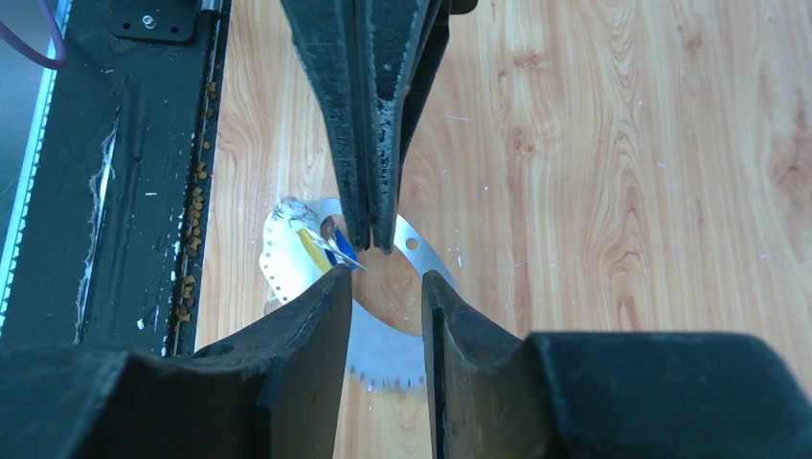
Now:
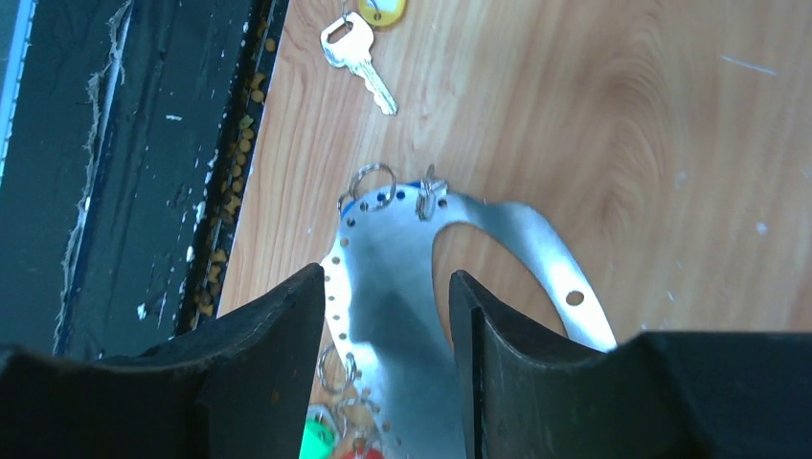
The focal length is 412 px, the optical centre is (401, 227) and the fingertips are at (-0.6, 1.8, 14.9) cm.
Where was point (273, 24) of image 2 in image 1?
[206, 133]
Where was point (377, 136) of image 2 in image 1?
[284, 180]
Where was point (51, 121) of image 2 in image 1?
[59, 210]
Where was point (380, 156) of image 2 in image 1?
[288, 190]
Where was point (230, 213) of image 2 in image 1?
[194, 249]
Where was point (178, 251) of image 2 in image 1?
[164, 276]
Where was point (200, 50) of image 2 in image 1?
[164, 152]
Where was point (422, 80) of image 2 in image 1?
[304, 147]
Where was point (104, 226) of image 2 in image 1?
[105, 273]
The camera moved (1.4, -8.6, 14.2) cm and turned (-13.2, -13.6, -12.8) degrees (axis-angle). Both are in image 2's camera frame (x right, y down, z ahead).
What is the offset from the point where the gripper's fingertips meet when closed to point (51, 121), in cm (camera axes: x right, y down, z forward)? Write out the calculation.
Match in image 1: (59, 210)
Lens distortion: small
Corrected for the turn = (59, 210) rotated by (13.2, 13.6, 12.8) degrees = (207, 63)
Parallax in x = 207 - 51 = 156 px
Pixels from centre = 207 - 401 = -194 px
Depth = (focal length × move right - pixels from centre × move ahead) / parallax = (412 × 1.4 - (-194) × 14.2) / 156 = (576.8 - (-2754.8)) / 156 = 3331.6 / 156 = 21.4 cm
Right of the camera ≈ -18.5 cm
Down from the camera ≈ -5.5 cm
From the fingertips = (right, down, depth) - fingertips = (-18.5, -5.5, 21.4) - (-0.6, 1.8, 14.9) = (-17.9, -7.3, 6.5) cm
If I closed now, would that point be between the fingertips? no
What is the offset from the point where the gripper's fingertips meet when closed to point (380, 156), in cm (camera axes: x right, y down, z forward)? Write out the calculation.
Match in image 1: (288, 190)
Lens distortion: small
Corrected for the turn = (288, 190) rotated by (13.2, 13.6, 12.8) degrees = (407, 80)
Parallax in y = 80 - 156 = -76 px
Pixels from centre = 80 - 227 = -147 px
Depth = (focal length × move down - pixels from centre × move ahead) / parallax = (412 × (-8.6) - (-147) × 14.2) / (-76) = (-3543.2 - (-2087.4)) / (-76) = -1455.8 / (-76) = 19.2 cm
Right of the camera = (x - centre x) × depth / focal length = (380 - 401) × 19.2 / 412 = -1.0 cm
Down from the camera = (y - centre y) × depth / focal length = (156 - 227) × 19.2 / 412 = -3.3 cm
From the fingertips = (right, down, depth) - fingertips = (-1.0, -3.3, 19.2) - (-0.6, 1.8, 14.9) = (-0.4, -5.1, 4.3) cm
If I closed now, would that point be between the fingertips? no
